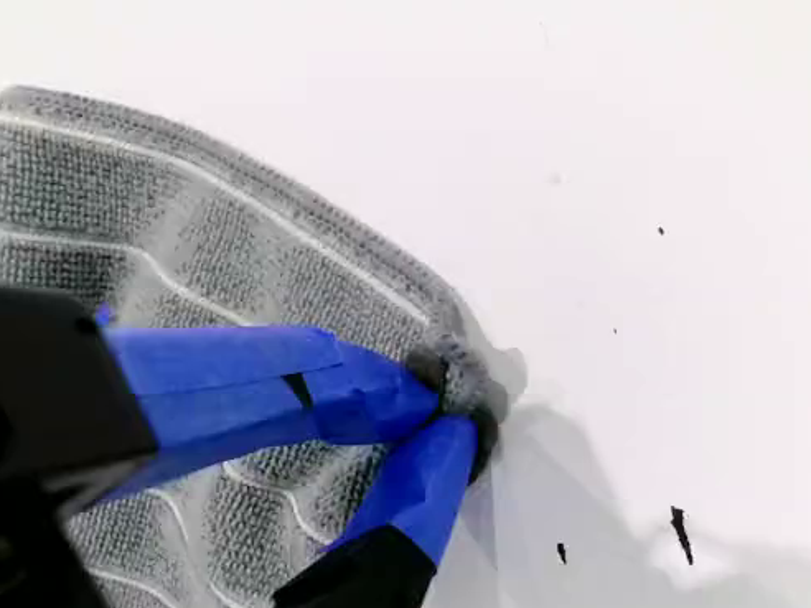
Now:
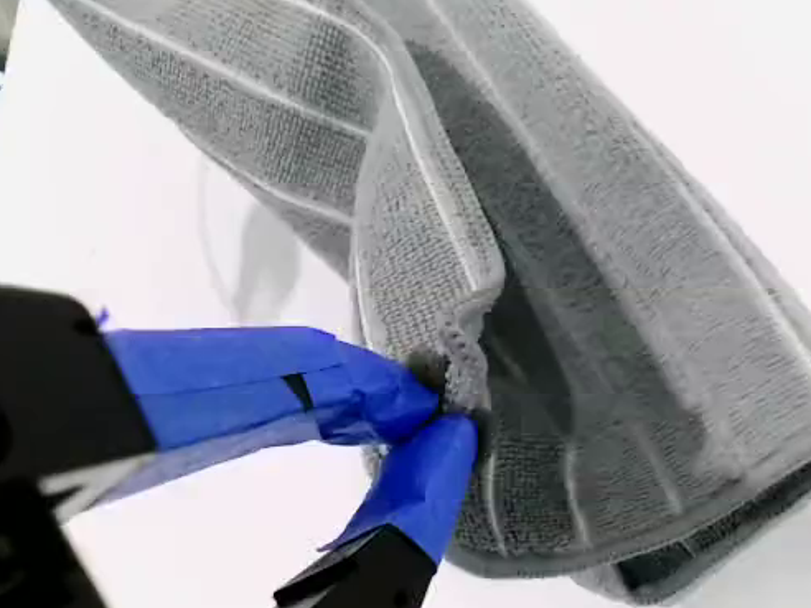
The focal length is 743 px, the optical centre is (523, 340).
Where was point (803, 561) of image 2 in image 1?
out of view
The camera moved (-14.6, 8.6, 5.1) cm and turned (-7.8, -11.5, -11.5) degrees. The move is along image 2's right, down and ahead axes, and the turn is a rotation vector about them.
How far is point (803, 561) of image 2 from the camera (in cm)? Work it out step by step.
In image 1: out of view, so can't triangulate
Depth: about 18.5 cm
